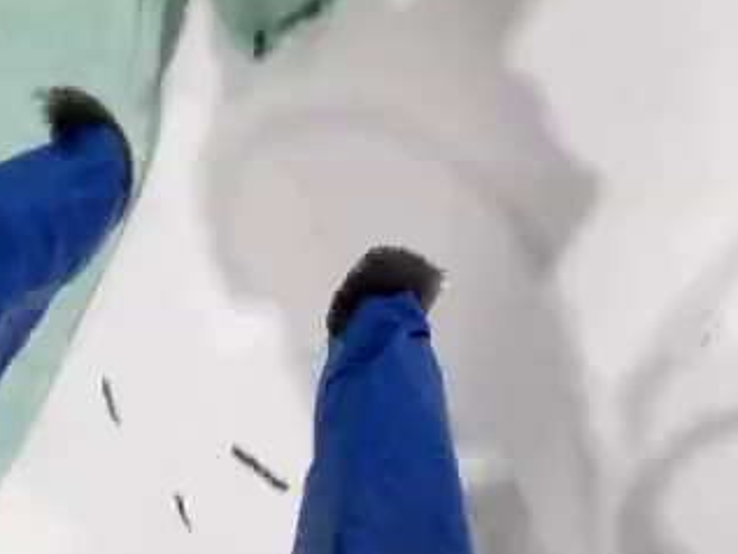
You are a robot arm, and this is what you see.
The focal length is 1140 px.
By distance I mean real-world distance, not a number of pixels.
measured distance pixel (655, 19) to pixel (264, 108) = 8cm
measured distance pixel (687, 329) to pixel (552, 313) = 3cm
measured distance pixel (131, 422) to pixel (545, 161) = 13cm
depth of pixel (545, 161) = 22cm
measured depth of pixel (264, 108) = 24cm
